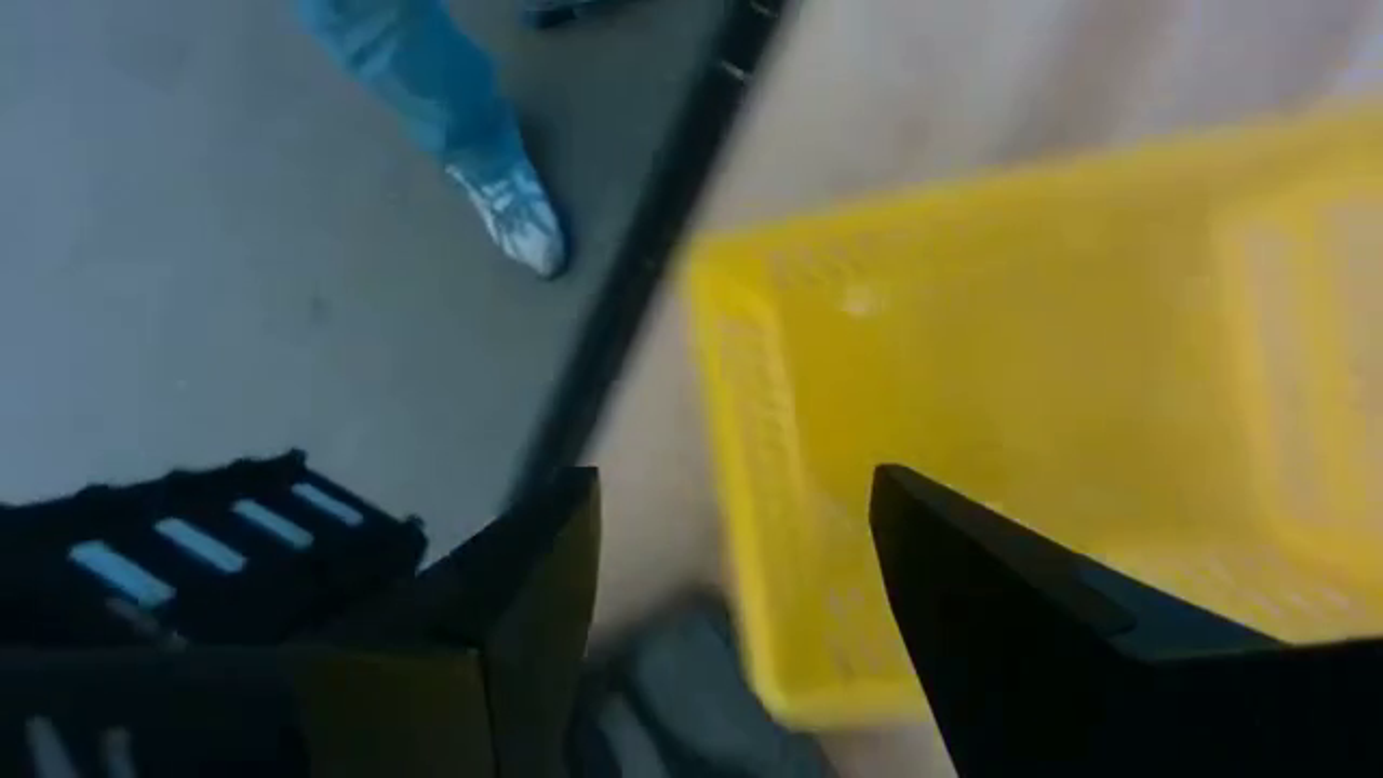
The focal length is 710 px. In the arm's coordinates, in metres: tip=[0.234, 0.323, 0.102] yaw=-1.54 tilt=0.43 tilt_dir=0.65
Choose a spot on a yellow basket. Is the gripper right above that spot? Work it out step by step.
Yellow basket: pixel (1038, 390)
Spot straight below the gripper: (825, 446)
Offset right in the image ≈ 0.062 m
Offset up in the image ≈ 0.017 m
Image right, in the arm's axes = (cos(yaw), sin(yaw)) = (cos(-1.54), sin(-1.54)) = (0.031, -1.000)
Image up, in the arm's axes = (-sin(yaw), cos(yaw)) = (1.000, 0.031)
Move = offset right × image right + offset up × image up = 0.062 × (0.031, -1.000) + 0.017 × (1.000, 0.031) = (0.019, -0.061) m
New position = tip + move = (0.234, 0.323) + (0.019, -0.061) = (0.253, 0.262) m
Length of the move = √(0.019² + (-0.061)²) = 0.064 m
Lined up (within 0.02 m)? 0.064 ≥ 0.02, so no
